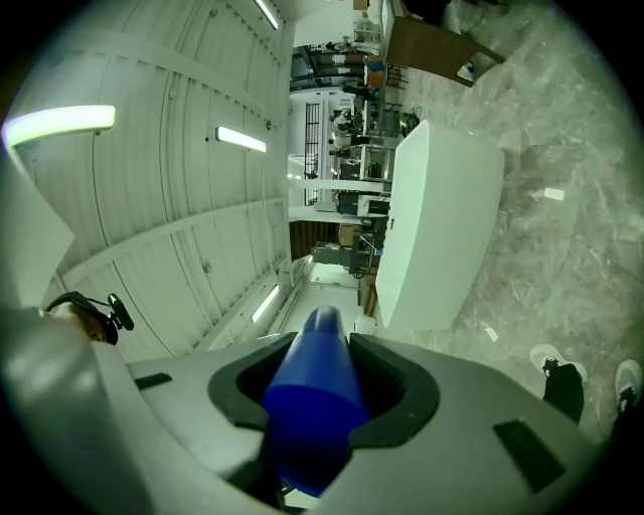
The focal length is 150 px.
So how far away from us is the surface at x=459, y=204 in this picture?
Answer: That's 66.5 cm.
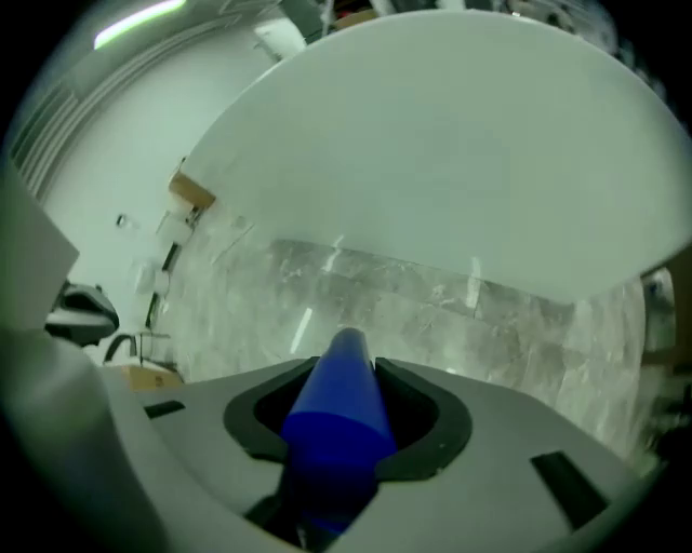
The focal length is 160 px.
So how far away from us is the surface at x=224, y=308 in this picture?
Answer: That's 81.3 cm.
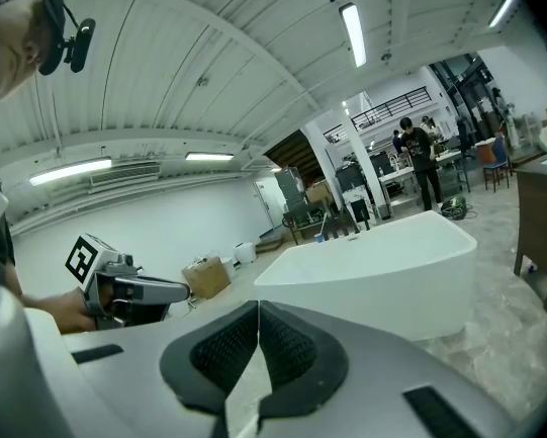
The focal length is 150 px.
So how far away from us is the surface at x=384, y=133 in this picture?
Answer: That's 548.7 cm.
